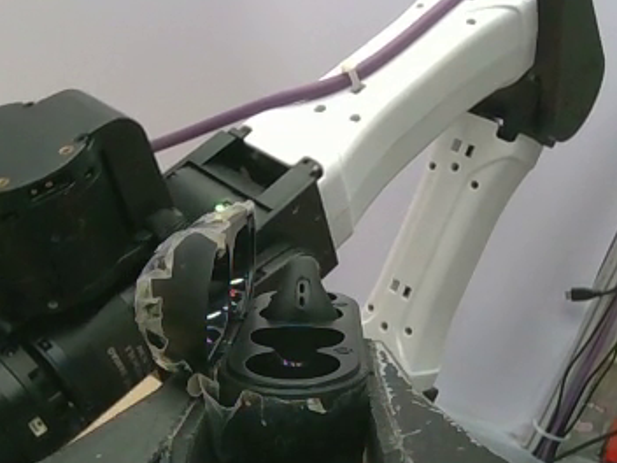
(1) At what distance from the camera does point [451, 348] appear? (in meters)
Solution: about 0.809 m
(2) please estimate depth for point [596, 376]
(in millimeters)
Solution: about 778 mm
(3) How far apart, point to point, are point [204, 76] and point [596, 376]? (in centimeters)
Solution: about 56.5 cm
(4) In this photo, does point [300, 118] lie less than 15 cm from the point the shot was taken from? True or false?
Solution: false
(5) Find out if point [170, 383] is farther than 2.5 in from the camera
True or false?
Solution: true
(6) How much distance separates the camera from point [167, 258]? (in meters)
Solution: about 0.112 m
